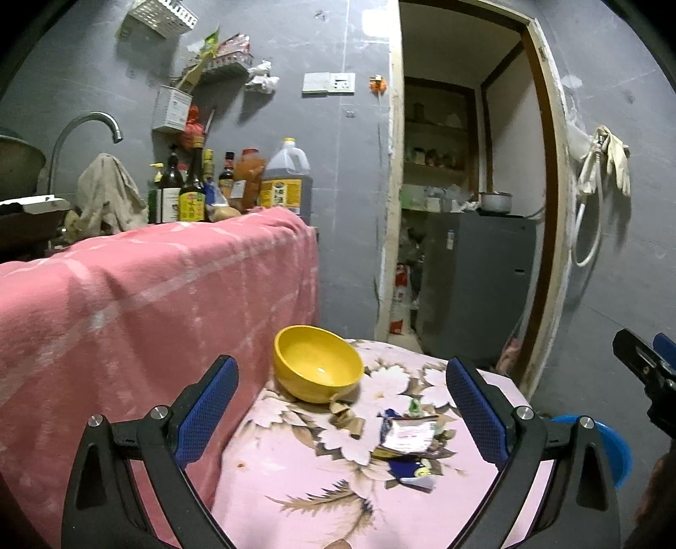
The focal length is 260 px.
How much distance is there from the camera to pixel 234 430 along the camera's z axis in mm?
277

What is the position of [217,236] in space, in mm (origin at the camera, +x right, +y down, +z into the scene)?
(-130, -52, 253)

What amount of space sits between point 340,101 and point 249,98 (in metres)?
0.324

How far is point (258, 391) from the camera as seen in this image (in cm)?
35.1

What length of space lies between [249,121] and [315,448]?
0.921m

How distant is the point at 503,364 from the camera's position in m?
1.140

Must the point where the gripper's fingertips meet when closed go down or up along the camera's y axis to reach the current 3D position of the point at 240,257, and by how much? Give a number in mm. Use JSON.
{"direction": "up", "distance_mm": 66}

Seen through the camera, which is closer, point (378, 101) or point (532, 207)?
point (378, 101)

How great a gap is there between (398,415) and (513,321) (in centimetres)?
119.5

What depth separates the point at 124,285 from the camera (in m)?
0.118

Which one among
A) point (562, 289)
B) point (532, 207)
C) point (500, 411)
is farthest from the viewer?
point (532, 207)

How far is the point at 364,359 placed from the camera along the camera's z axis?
18.14 inches

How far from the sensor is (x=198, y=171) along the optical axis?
0.600 m

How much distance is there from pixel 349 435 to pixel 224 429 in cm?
15.9

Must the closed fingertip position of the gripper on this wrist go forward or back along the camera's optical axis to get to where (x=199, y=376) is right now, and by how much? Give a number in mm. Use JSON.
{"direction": "forward", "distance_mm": 75}

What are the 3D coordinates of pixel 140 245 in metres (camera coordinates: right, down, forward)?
(-0.152, -0.030, 0.155)

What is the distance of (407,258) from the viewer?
174.3cm

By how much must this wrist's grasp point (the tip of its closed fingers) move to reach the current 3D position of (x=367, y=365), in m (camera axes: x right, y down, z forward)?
(0.050, 0.109, 0.316)

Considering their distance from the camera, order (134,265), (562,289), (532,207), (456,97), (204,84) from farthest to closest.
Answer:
(456,97), (532,207), (562,289), (204,84), (134,265)

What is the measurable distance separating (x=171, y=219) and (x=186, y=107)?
413 millimetres

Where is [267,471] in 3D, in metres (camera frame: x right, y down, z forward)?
(-0.077, 0.200, 0.218)

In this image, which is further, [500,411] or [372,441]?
[372,441]

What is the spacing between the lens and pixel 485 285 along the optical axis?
1.135m

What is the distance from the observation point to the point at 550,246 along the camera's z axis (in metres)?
0.784

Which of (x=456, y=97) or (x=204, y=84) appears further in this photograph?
(x=456, y=97)

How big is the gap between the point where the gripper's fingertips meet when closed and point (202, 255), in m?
0.160

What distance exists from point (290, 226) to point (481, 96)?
2192mm
